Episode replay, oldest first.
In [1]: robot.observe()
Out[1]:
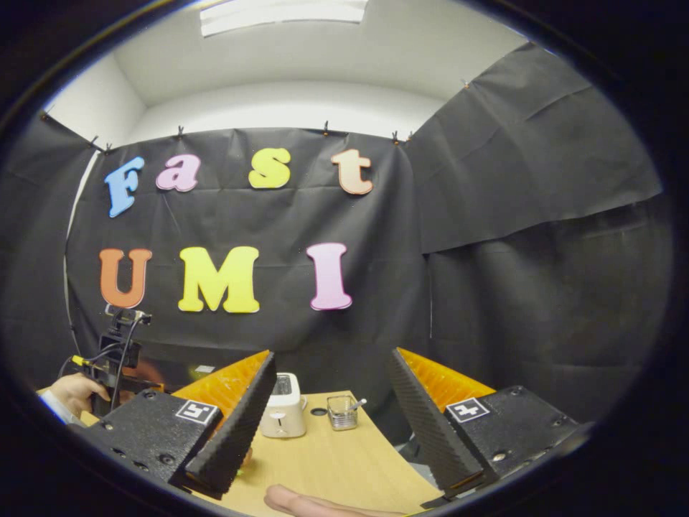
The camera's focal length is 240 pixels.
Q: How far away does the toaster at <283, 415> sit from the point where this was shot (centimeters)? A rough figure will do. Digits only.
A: 43
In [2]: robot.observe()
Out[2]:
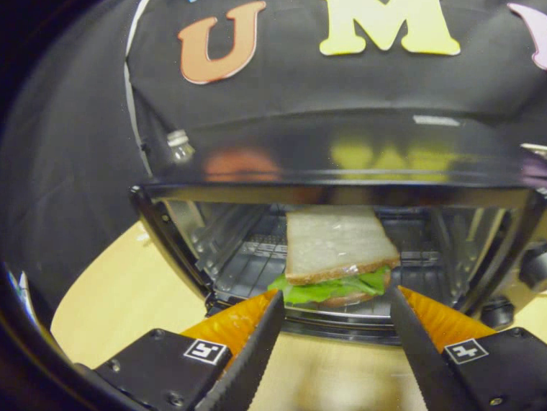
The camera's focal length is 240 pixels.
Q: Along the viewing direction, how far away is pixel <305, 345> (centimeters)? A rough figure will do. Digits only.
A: 22
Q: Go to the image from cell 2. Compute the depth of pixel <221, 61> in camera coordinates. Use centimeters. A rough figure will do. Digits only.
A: 51
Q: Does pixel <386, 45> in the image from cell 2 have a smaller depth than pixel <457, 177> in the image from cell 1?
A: Yes.
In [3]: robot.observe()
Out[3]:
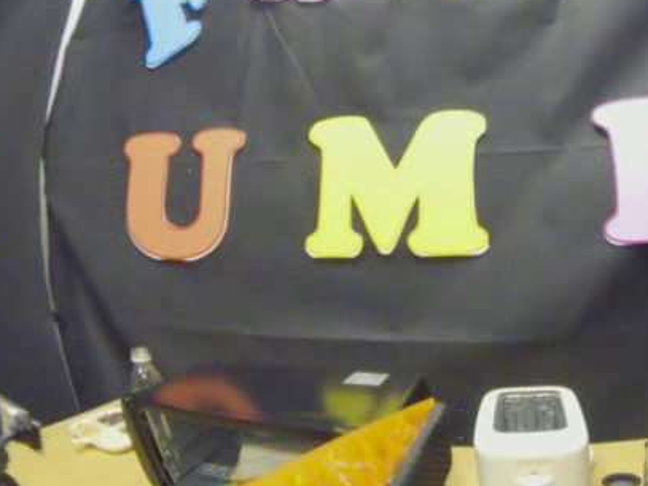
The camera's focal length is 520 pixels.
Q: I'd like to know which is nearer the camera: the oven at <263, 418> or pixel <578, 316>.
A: oven at <263, 418>
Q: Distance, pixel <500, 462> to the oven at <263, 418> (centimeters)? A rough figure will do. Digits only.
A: 26
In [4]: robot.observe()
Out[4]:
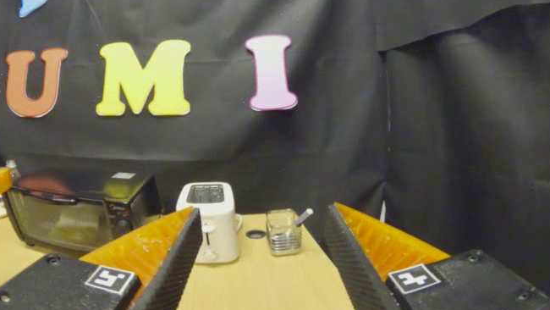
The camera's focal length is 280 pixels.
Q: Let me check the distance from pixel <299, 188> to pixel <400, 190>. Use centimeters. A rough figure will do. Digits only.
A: 40
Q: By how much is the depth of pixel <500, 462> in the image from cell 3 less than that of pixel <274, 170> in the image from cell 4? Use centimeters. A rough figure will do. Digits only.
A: 54
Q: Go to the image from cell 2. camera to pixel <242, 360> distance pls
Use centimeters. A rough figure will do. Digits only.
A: 7
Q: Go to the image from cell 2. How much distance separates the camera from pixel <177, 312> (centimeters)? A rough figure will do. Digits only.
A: 29
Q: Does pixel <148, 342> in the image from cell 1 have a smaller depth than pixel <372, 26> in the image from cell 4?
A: Yes.
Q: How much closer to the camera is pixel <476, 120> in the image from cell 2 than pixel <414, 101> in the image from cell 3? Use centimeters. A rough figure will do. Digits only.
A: 56
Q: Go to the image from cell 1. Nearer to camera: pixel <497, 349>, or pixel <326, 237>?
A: pixel <497, 349>
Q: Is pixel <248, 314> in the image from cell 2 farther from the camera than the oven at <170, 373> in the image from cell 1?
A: No.
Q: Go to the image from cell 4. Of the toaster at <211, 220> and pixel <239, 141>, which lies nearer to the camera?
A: toaster at <211, 220>
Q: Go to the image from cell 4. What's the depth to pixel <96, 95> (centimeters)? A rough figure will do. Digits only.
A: 79
